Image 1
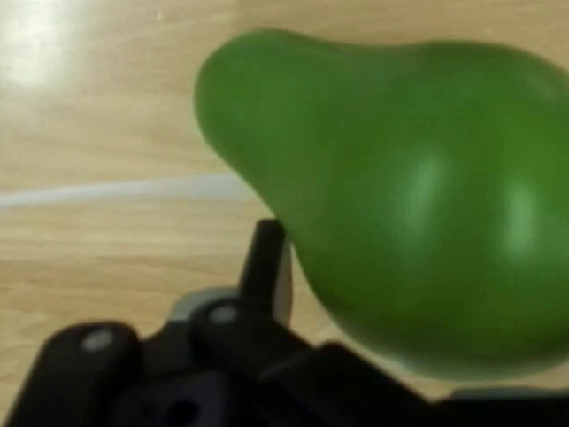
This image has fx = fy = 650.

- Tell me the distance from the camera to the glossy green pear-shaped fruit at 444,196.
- Around 11.6 cm.
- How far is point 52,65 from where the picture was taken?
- Around 18.3 cm.
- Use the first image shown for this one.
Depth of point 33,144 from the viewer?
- Around 18.9 cm.
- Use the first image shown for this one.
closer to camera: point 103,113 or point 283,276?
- Point 283,276.
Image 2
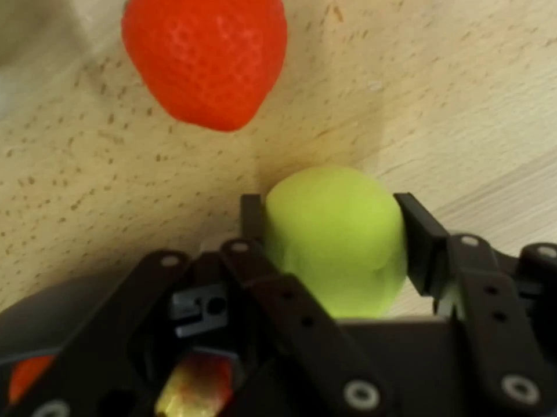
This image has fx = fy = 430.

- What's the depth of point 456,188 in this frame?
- Around 19.2 cm.
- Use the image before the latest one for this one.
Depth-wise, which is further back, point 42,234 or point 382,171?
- Point 42,234.
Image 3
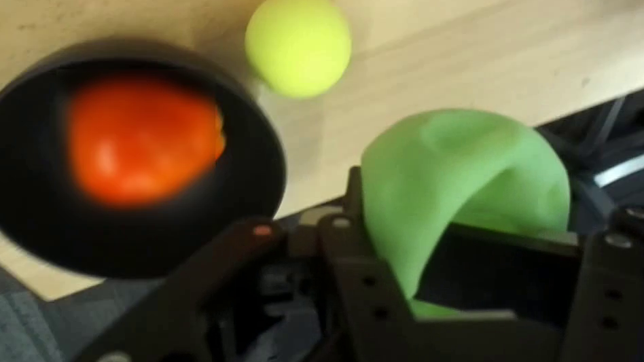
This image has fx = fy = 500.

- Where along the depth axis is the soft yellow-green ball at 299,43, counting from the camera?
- Around 25.5 cm.
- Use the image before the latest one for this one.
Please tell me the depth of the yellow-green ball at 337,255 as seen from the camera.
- Around 13.7 cm.
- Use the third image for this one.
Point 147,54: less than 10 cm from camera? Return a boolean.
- False
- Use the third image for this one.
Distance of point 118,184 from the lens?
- Around 25.6 cm.
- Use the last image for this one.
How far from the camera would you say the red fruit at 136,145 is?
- Around 25.1 cm.
